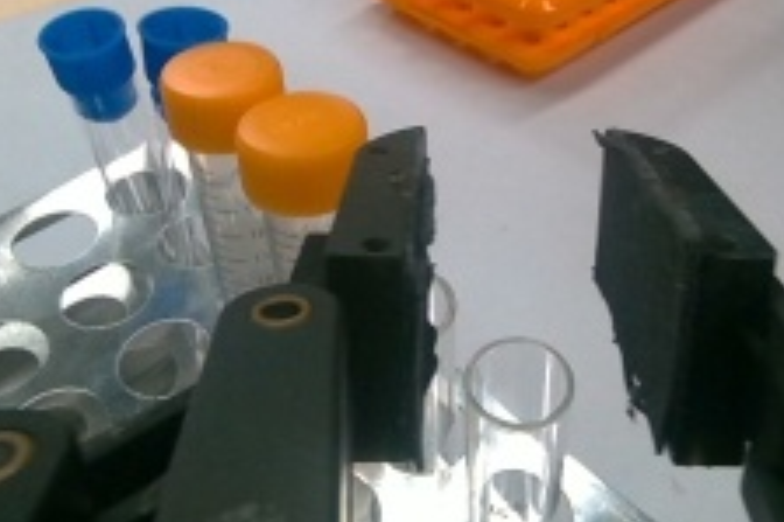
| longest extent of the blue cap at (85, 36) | 2 cm |
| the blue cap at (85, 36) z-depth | 15 cm |
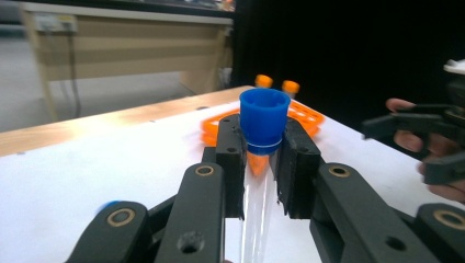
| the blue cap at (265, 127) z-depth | 9 cm |
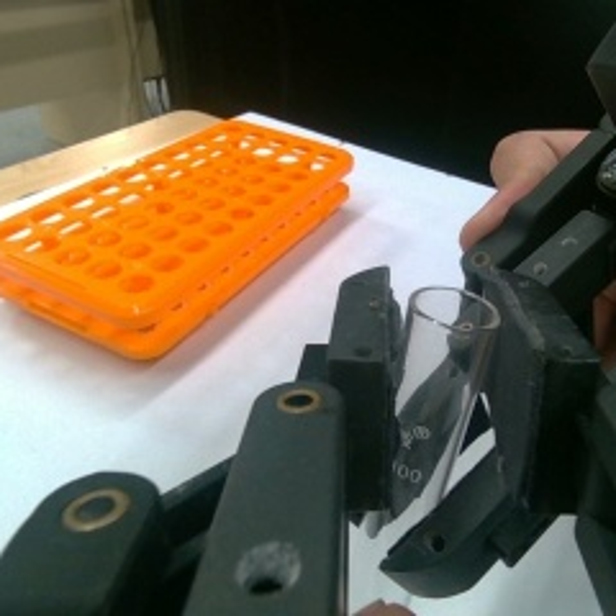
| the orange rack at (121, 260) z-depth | 30 cm |
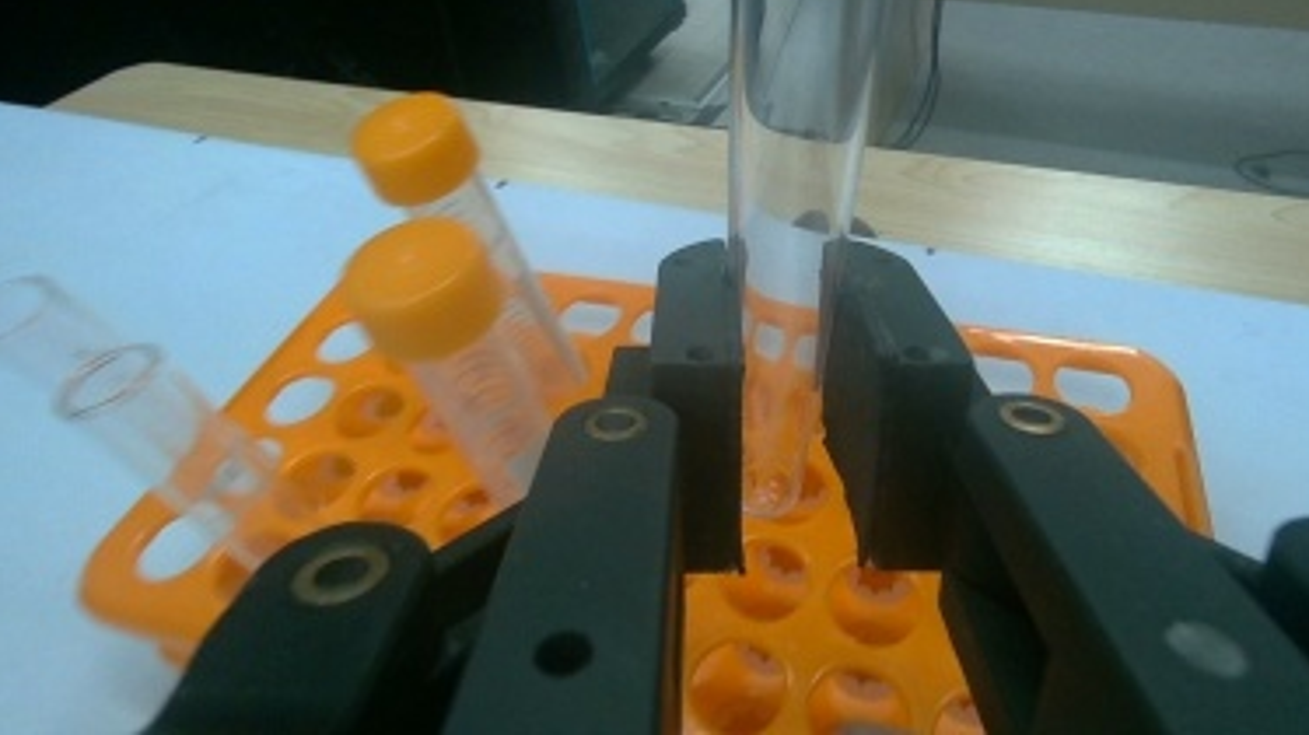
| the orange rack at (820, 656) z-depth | 15 cm |
